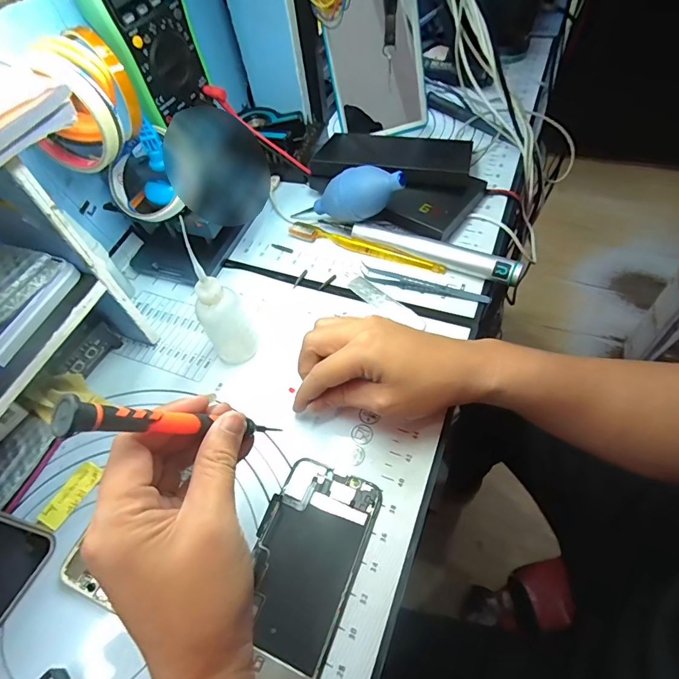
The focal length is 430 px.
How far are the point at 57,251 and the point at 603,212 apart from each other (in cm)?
161.5

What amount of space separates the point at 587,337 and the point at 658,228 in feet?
1.602

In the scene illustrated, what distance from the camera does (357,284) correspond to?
429mm

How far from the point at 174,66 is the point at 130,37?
4.8 centimetres

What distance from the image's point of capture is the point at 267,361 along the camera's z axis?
385mm

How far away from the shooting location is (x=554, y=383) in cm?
30.1

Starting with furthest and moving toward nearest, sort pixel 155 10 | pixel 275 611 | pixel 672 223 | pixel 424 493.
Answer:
pixel 672 223
pixel 155 10
pixel 424 493
pixel 275 611

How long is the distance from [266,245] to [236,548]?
1.109ft

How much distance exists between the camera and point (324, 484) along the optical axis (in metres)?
0.318

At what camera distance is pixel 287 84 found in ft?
1.762

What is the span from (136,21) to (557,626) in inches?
29.39

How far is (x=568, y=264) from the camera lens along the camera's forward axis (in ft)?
4.487

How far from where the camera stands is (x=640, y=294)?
4.216ft

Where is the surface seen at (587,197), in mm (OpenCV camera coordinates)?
(876, -502, 1512)

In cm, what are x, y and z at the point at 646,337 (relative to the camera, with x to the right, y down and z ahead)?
(72.0, -0.4, 100.3)

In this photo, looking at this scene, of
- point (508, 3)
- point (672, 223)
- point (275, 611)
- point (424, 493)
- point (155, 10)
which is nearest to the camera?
point (275, 611)

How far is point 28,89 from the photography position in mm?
236

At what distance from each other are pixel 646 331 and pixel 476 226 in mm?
804

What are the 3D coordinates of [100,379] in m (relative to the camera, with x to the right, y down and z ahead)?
(-0.221, 0.037, 0.397)

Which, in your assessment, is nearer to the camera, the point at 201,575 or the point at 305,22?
the point at 201,575

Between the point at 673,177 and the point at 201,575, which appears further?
the point at 673,177

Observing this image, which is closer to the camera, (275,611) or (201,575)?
(201,575)

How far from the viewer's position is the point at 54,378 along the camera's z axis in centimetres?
37.1
